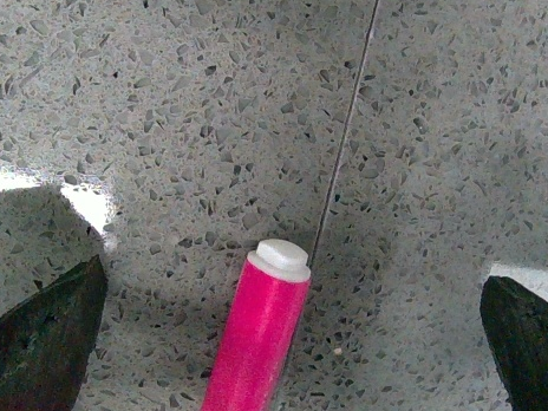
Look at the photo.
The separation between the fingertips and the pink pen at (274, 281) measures 0.4 cm.
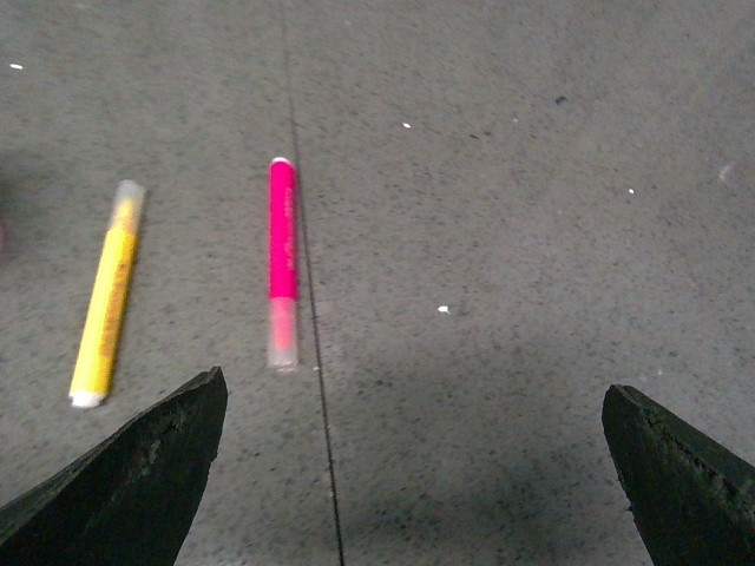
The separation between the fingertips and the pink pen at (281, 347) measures 16.3 cm.
